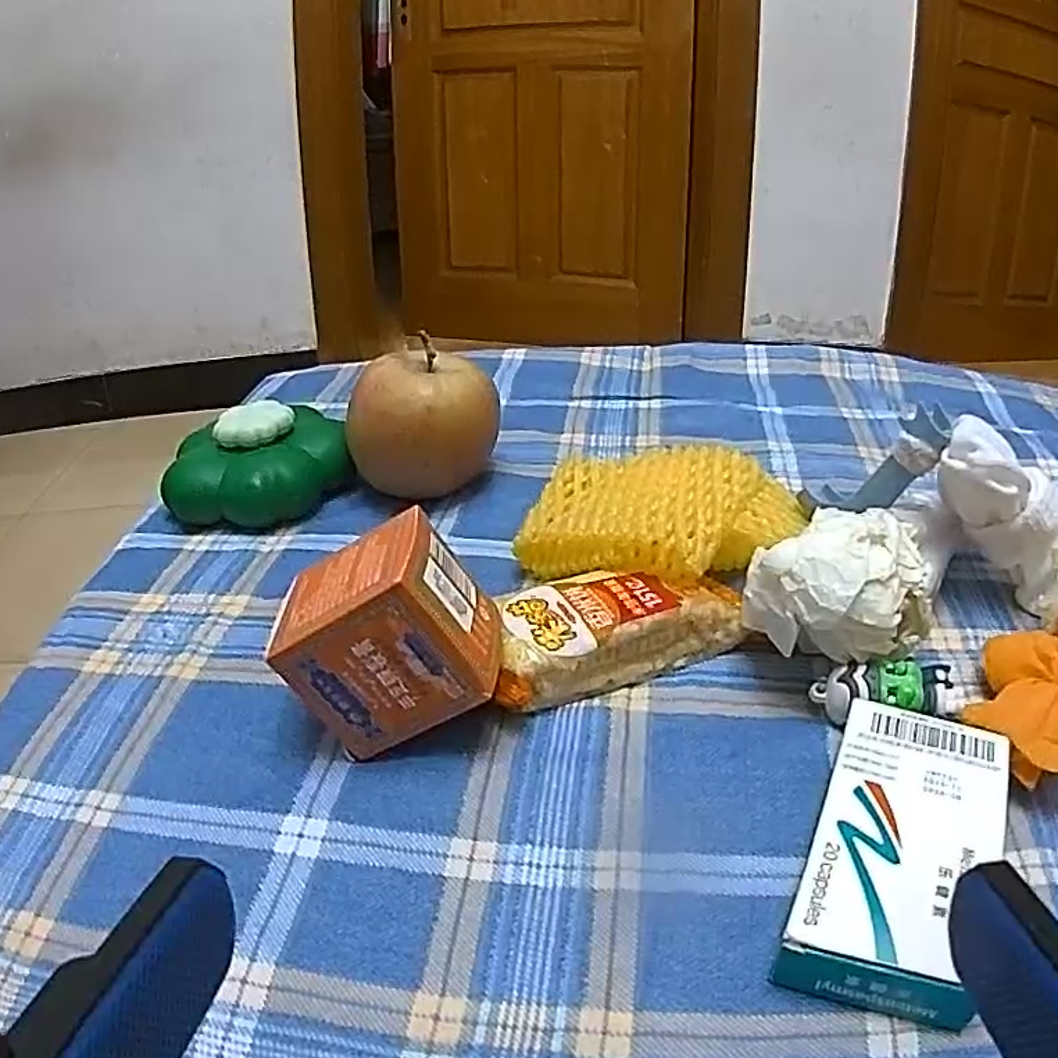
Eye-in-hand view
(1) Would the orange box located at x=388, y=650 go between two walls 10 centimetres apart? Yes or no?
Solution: Yes.
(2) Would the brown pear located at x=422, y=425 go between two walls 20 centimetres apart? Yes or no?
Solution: Yes.
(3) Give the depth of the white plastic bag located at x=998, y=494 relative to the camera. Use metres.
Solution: Around 0.275 metres.
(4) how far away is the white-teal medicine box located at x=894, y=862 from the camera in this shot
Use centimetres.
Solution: About 18.8 centimetres.
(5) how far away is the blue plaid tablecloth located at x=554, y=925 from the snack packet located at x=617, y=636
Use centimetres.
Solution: My estimate is 9.6 centimetres.
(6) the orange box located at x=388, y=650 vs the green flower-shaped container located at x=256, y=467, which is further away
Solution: Looks like the green flower-shaped container.
